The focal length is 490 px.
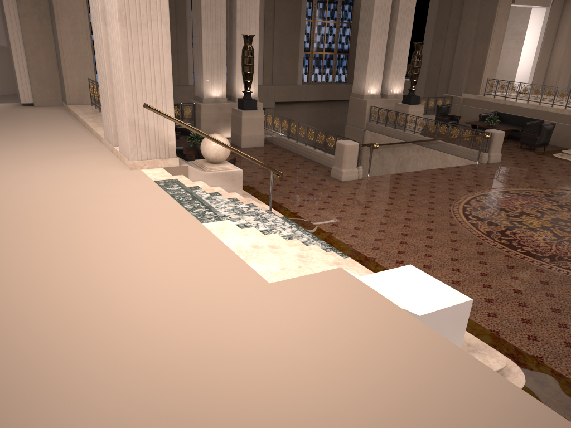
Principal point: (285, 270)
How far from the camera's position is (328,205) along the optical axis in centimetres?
930

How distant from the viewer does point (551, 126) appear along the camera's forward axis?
14515mm

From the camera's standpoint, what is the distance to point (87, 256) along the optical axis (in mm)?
4546

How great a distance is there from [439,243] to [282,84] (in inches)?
657

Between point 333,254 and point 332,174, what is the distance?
16.4ft

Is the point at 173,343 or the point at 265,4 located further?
the point at 265,4

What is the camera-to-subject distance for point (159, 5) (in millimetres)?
6596

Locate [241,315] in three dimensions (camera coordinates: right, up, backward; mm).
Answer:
(-334, -342, -3751)

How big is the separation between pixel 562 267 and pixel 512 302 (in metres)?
1.72

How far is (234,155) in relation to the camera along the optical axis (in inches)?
493

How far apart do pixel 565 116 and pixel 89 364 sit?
55.5 ft

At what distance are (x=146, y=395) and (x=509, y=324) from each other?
4.43 meters

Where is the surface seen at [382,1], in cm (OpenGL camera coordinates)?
(308, 850, -1555)

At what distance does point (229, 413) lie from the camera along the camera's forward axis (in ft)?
9.16

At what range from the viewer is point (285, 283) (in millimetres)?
4248

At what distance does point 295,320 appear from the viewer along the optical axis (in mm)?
3724

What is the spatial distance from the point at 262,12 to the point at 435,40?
7201 mm

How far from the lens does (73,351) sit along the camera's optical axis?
3.24 metres

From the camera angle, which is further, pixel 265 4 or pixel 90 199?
pixel 265 4

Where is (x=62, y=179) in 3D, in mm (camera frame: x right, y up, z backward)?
(-3026, 1232, -6673)

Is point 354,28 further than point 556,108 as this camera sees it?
Yes

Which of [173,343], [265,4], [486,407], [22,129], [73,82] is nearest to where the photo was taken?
[486,407]

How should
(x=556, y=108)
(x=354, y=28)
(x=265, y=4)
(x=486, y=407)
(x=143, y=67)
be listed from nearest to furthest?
(x=486, y=407), (x=143, y=67), (x=556, y=108), (x=265, y=4), (x=354, y=28)
